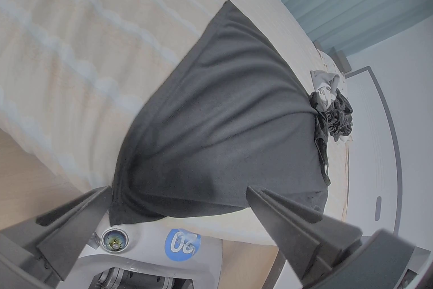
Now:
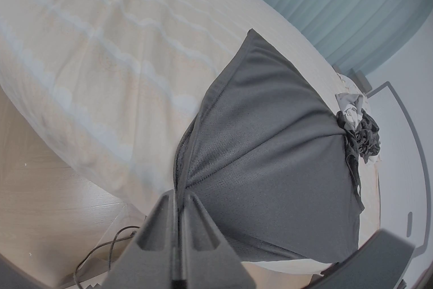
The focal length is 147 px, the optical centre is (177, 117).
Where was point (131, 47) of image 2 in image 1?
[59, 28]
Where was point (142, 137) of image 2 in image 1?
[63, 128]
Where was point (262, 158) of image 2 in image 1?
[199, 144]
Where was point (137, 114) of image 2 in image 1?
[59, 104]
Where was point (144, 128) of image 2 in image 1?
[65, 118]
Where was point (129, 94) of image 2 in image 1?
[51, 83]
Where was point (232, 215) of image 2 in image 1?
[159, 202]
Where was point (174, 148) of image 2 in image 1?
[95, 137]
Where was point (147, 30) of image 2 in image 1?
[81, 5]
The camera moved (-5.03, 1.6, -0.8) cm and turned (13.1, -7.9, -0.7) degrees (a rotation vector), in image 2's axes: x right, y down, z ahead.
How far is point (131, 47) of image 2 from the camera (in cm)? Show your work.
Same point in image 1: (59, 28)
Lens distortion: too large to triangulate
Estimated depth: about 15.2 cm
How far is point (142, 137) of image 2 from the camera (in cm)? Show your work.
Same point in image 1: (63, 128)
Lens distortion: too large to triangulate
Estimated depth: about 11.8 cm
